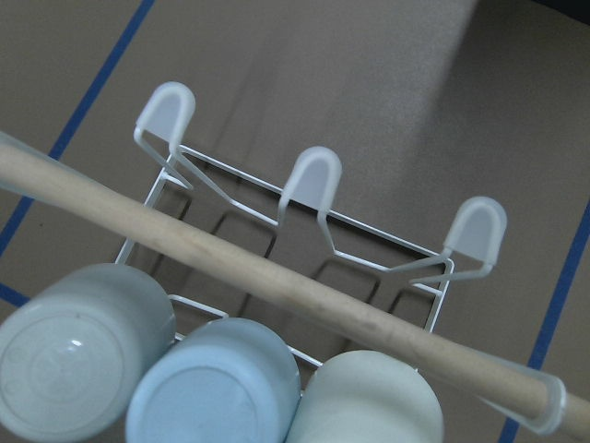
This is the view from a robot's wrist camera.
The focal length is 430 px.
Point (215,224) is at a depth of 0.33 metres.
The actual distance between point (288,120) and point (215,224) is close to 0.10 metres.
The vector from point (247,410) to point (130,231) has a length of 0.08 metres.
Of point (247,410) and point (340,17), the one sitting further away is point (340,17).
